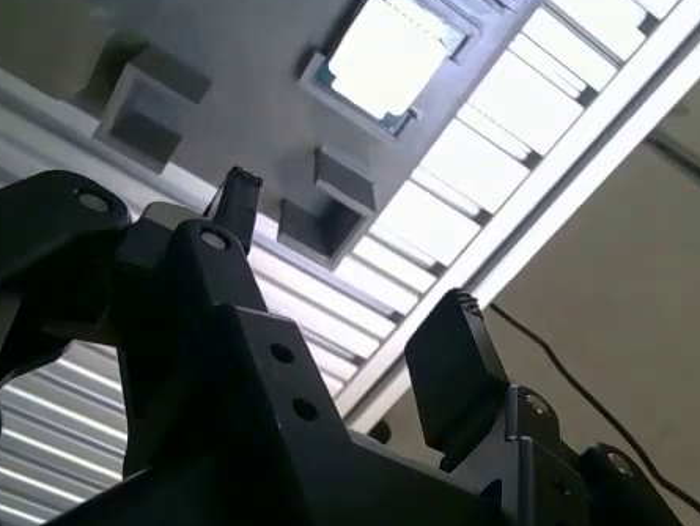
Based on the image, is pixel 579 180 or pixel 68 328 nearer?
pixel 68 328

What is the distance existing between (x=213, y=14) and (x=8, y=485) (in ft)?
1.21

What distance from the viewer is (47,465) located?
1.404 feet

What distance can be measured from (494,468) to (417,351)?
0.06 metres

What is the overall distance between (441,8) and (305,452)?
24.8 centimetres

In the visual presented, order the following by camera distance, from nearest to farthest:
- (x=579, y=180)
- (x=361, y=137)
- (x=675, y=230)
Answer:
1. (x=361, y=137)
2. (x=579, y=180)
3. (x=675, y=230)

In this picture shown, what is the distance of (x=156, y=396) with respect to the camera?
0.09 metres

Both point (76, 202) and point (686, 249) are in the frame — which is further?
point (686, 249)

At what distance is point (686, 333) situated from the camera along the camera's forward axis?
4.672ft

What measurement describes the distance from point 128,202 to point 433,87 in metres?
0.17

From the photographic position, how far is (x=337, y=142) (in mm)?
311

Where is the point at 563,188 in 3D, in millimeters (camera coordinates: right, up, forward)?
(114, 40, 336)

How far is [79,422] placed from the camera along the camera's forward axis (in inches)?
16.09

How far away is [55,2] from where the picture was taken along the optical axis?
0.482 ft

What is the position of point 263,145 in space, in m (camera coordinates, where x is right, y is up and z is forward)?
(-0.043, 0.058, 0.310)

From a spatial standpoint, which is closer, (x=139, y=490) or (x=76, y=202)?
(x=139, y=490)

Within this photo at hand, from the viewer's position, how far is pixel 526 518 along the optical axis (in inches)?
3.21

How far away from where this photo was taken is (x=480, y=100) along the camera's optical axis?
0.31 metres

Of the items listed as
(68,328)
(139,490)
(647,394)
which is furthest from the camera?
(647,394)

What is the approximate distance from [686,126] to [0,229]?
1.32m

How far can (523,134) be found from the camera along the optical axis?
0.32 metres

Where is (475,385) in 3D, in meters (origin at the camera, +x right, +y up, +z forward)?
(0.025, -0.025, 0.125)
